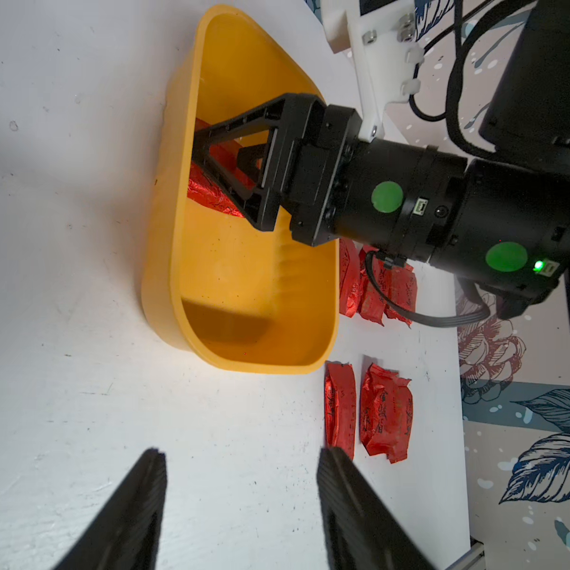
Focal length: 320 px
Q: How far forward of the tool tip is the shallow yellow-orange plastic storage box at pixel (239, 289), along the tool axis? Roughly is fine.
A: 18 cm ahead.
Q: Sighting down the gripper, is the shallow yellow-orange plastic storage box within 2 cm of that line? Answer yes or no.
A: no
